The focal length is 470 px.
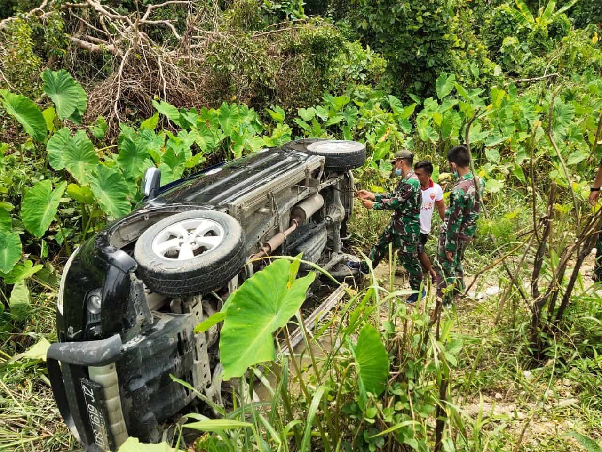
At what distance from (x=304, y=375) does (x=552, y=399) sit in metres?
1.72

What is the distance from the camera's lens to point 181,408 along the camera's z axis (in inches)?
119

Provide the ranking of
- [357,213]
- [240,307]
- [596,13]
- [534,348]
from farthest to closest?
[596,13] → [357,213] → [534,348] → [240,307]

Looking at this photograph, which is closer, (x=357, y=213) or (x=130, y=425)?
(x=130, y=425)

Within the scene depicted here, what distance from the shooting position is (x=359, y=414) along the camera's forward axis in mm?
2291

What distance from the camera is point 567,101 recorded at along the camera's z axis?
904cm

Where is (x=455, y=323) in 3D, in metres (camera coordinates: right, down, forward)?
(1.38, 0.87, 4.20)

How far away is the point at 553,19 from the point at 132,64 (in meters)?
11.9

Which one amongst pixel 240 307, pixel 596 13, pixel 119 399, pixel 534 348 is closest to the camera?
pixel 240 307

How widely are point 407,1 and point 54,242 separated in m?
7.67

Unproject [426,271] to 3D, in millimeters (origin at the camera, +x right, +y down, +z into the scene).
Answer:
(1506, 551, 5652)

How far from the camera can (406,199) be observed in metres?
4.79

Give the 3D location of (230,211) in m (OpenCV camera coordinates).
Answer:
(-0.50, -0.10, 3.35)

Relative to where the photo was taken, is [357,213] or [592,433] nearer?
[592,433]

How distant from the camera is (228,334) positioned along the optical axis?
6.38 feet

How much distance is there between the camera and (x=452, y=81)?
892 centimetres

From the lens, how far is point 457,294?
5234 mm

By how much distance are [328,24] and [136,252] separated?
768 centimetres

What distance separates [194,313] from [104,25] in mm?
7069

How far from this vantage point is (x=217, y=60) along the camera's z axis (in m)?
7.82

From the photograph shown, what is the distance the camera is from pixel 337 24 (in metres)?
11.4

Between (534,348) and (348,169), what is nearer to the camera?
(534,348)

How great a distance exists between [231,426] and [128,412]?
101 cm
